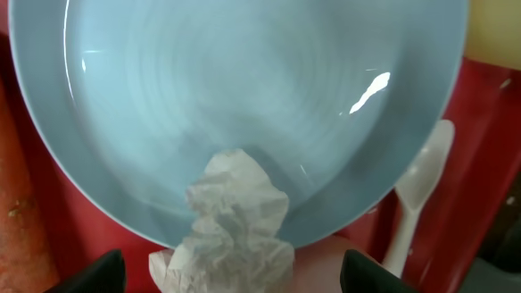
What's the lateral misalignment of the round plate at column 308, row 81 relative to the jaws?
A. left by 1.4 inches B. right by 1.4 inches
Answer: B
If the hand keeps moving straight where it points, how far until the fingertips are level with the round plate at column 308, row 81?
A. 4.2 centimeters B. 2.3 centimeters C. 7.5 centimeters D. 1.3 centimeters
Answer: C
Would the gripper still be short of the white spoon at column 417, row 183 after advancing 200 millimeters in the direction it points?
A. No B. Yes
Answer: A
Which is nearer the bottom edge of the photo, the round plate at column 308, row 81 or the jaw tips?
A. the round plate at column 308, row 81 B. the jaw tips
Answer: B
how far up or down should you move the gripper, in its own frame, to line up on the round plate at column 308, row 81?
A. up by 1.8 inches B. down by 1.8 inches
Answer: A
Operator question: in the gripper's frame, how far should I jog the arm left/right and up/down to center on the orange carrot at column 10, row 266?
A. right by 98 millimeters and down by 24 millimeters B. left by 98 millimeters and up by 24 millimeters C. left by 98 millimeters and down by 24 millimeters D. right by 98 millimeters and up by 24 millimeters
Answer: C
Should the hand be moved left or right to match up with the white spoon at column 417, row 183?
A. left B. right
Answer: B
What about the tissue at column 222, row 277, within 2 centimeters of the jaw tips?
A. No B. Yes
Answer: A
